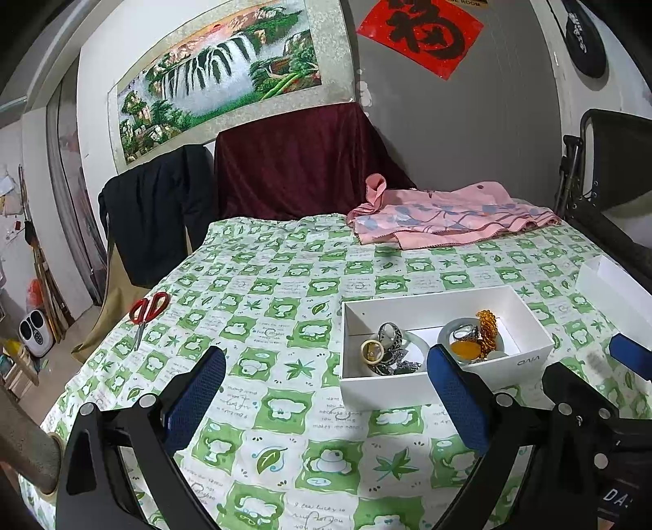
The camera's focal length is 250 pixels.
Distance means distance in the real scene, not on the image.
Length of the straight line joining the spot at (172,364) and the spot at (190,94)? 94.7 centimetres.
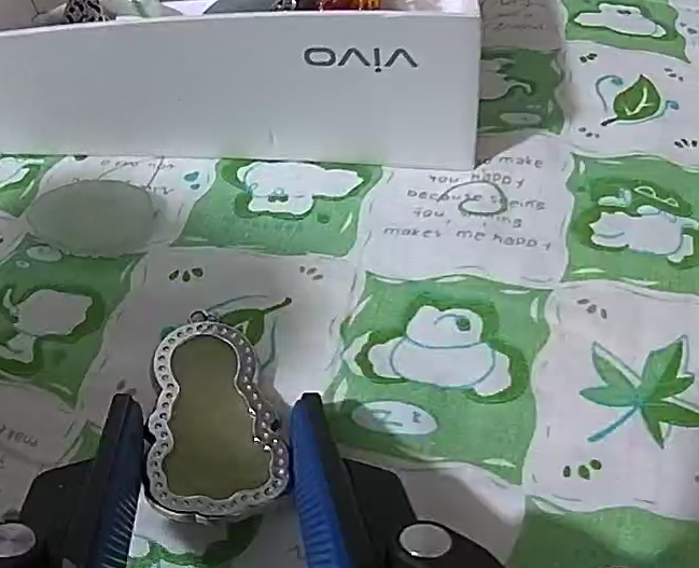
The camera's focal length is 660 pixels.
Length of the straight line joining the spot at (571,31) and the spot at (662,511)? 15.7 centimetres.
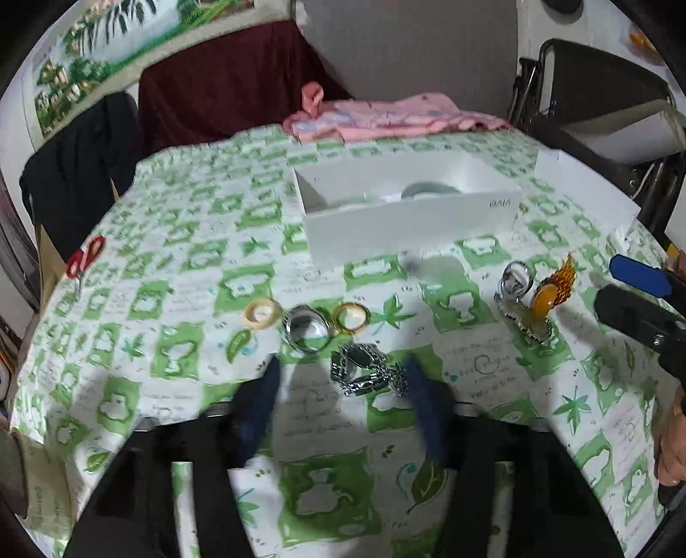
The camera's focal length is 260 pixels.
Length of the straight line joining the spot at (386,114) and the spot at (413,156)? 32.1 centimetres.
